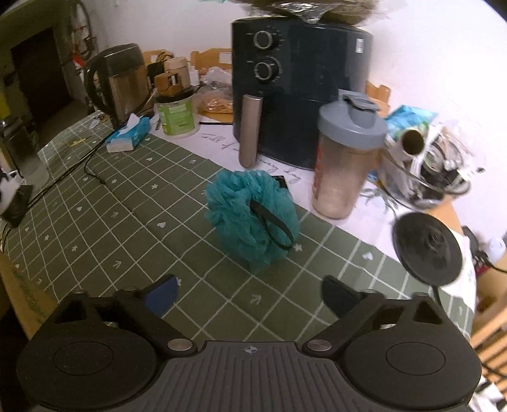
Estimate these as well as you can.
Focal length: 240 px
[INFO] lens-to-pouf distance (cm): 24
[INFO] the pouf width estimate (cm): 10
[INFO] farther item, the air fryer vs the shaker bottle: air fryer
